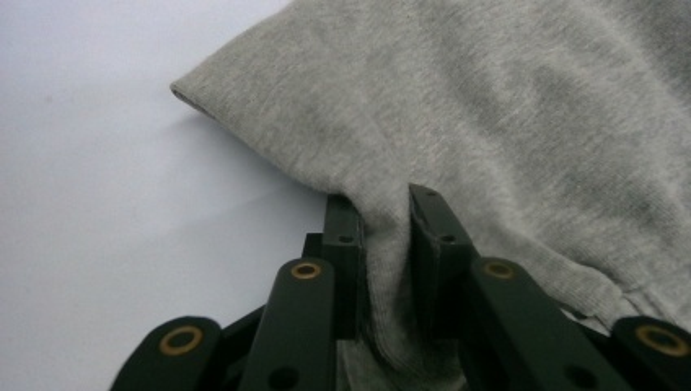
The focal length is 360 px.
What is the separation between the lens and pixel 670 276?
0.08 metres

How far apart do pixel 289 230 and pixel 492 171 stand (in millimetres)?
64

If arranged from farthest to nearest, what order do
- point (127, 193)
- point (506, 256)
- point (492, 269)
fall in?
point (127, 193) → point (506, 256) → point (492, 269)

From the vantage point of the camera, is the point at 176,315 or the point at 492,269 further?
the point at 176,315

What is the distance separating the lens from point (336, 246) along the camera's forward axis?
0.239 ft

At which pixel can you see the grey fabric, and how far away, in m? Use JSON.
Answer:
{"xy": [390, 245], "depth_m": 0.084}

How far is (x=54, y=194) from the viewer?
11.0 cm

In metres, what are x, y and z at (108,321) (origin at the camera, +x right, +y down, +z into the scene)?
(-0.067, 0.035, 0.099)

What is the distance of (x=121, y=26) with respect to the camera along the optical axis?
0.449 ft

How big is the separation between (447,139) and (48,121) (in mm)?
132

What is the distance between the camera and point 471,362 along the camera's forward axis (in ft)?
0.22

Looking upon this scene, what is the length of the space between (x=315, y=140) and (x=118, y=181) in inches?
2.80

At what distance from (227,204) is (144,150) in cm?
3.5

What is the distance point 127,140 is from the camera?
0.12 metres

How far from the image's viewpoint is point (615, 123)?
3.79 inches

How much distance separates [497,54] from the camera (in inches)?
4.27

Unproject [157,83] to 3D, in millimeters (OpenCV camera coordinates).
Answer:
(-69, -41, 129)

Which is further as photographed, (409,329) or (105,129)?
(105,129)
